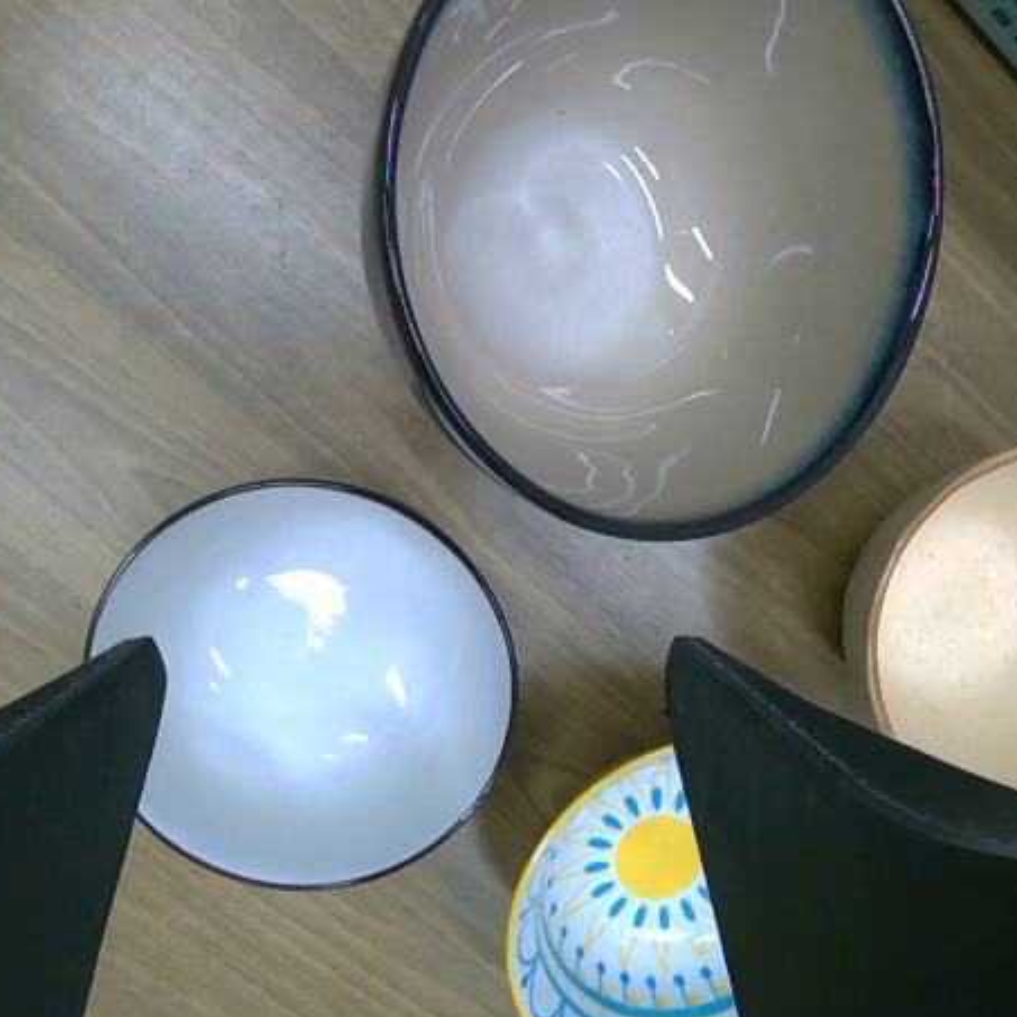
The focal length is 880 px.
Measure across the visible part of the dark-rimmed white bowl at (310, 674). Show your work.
True span ≈ 11.2 cm
Edges: (246, 485), (375, 876)
Apparent span = √((375 − 246)² + (876 − 485)²) = 412 px
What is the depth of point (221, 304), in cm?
27.6
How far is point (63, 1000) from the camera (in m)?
0.110
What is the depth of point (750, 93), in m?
0.180
